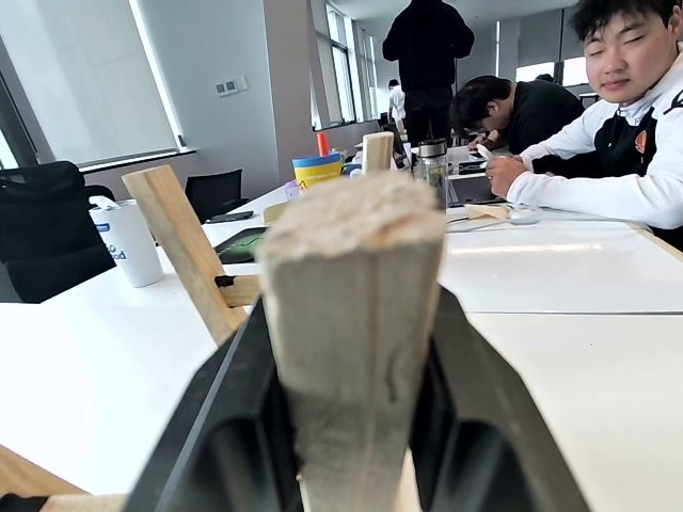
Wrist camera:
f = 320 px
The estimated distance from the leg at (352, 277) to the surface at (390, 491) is 55 mm.
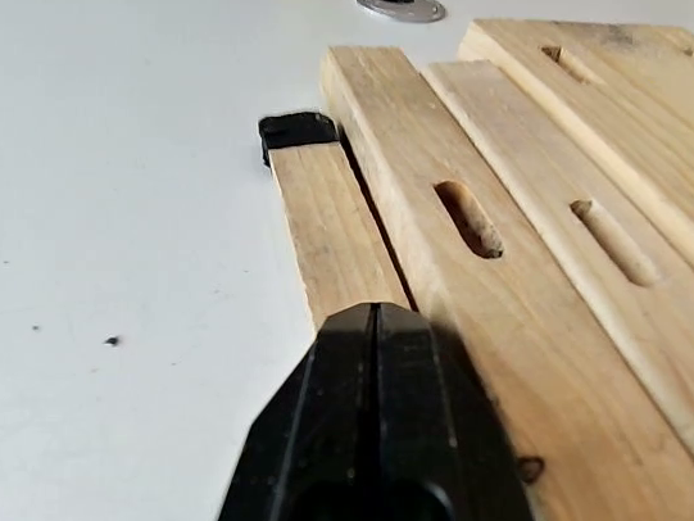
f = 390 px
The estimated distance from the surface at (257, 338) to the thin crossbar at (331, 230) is 37 mm.
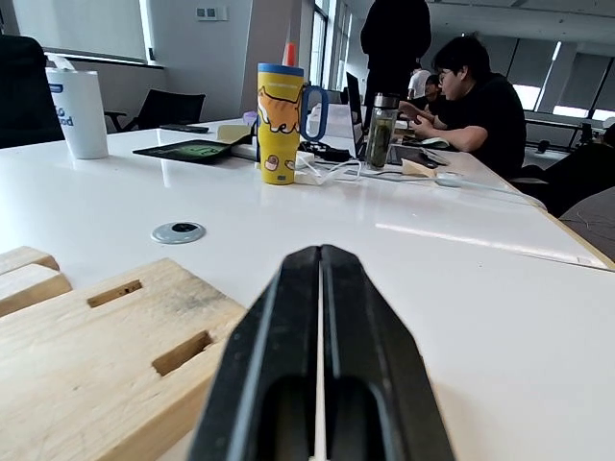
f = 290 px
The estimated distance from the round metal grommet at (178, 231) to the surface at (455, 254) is 344 mm.
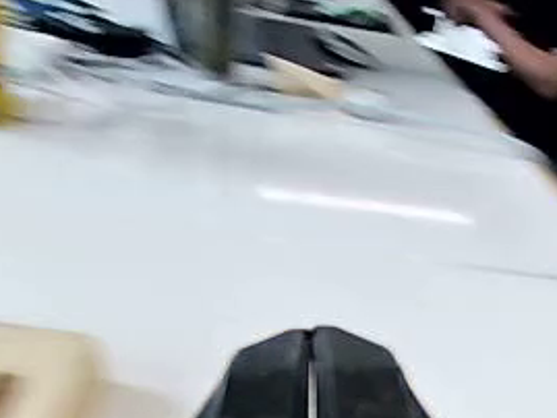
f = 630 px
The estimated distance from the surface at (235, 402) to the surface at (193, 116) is 621 mm.
